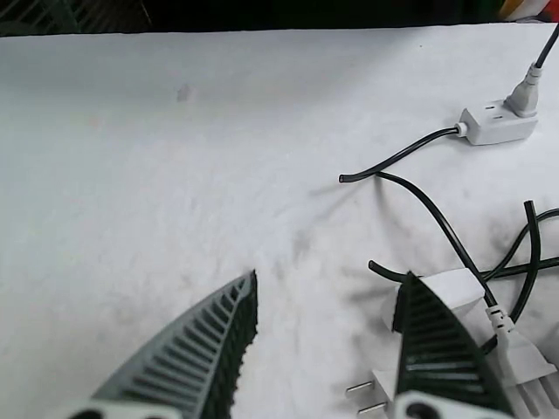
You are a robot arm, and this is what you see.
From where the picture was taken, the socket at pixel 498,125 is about 26.3 cm away.
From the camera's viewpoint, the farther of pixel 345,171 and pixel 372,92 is pixel 372,92.
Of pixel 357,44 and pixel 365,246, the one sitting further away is pixel 357,44.
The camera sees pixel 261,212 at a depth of 24.2 cm.
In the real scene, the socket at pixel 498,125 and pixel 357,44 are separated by 12.8 cm, point to point.
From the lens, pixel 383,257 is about 22.4 cm away.
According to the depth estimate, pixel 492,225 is 23.3 cm from the camera.
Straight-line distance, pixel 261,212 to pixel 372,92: 13.1 cm.
